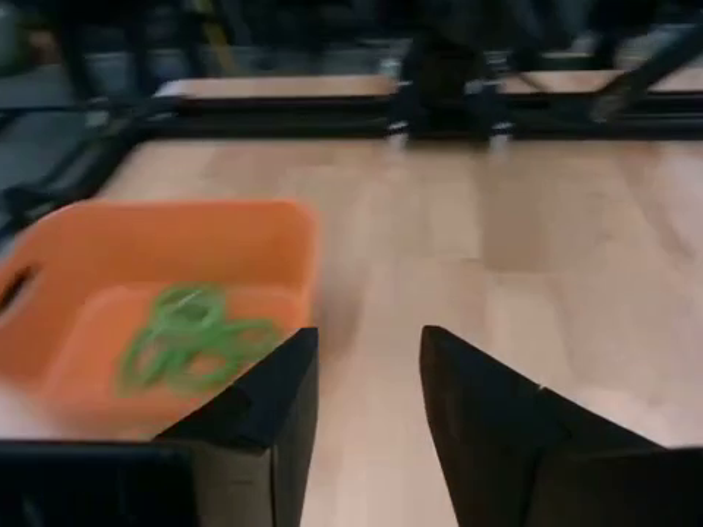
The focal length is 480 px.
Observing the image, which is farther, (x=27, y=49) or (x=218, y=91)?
(x=27, y=49)

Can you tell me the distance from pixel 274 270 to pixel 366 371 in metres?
0.101

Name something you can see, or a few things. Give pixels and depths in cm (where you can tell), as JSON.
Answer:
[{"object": "bin", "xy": [175, 220], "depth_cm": 33.3}, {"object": "rings", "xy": [186, 340]}]

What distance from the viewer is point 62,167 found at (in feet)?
7.349

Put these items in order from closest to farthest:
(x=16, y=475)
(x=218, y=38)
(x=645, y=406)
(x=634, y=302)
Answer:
(x=16, y=475) → (x=645, y=406) → (x=634, y=302) → (x=218, y=38)

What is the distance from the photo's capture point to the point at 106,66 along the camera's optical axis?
8.618ft

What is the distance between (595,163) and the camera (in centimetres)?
49.6

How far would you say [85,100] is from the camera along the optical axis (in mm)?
2468

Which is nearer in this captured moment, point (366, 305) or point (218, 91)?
point (366, 305)

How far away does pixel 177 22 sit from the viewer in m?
2.051

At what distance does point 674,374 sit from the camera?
1.027 ft

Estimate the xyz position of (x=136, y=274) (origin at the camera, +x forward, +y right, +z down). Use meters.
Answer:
(0.365, -0.170, 0.009)

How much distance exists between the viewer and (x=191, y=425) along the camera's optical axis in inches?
2.41

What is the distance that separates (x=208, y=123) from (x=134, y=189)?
0.132 m

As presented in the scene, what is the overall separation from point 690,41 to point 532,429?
56.2cm

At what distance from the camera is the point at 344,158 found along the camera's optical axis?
0.522 m

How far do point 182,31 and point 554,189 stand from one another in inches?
82.83

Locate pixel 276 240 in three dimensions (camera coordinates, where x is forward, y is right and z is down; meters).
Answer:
(0.338, -0.055, -0.016)
